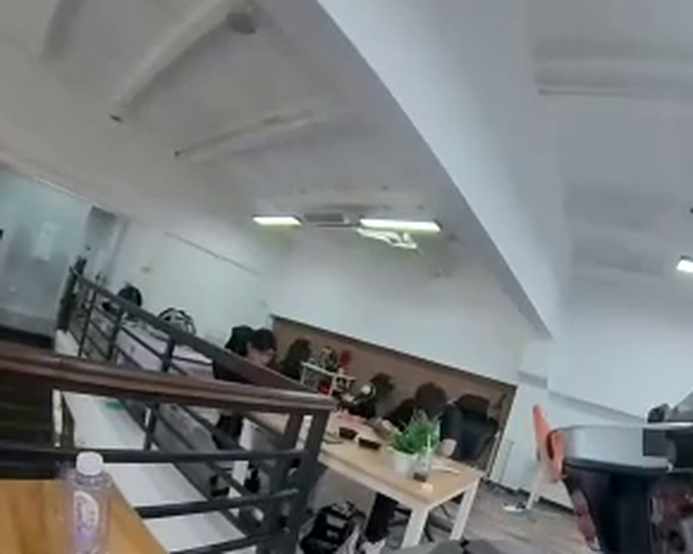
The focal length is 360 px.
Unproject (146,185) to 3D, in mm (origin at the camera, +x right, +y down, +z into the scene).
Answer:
(-2963, -1416, 5483)

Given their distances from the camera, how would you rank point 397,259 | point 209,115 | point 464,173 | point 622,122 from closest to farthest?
point 464,173 < point 622,122 < point 209,115 < point 397,259

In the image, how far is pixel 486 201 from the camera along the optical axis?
1798 mm

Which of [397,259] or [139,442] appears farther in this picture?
[397,259]

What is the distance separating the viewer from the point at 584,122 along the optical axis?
214.5 centimetres

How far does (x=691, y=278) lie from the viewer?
2613 mm

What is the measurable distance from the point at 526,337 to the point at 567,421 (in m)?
1.076

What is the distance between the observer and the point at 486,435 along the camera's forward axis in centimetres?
203.4

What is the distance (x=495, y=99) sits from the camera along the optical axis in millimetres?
1769

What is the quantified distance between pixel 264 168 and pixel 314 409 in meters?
4.551

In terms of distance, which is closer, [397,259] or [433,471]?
[433,471]

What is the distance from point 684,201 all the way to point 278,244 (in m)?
6.098

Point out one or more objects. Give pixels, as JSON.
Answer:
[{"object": "clear bottle", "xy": [84, 531]}]

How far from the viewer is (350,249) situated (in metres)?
5.918

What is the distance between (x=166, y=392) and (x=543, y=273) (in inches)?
112.64

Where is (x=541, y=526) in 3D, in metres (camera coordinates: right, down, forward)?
(1.674, 2.260, 2.424)

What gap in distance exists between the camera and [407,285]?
5.020 meters

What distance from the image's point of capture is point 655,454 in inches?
5.82
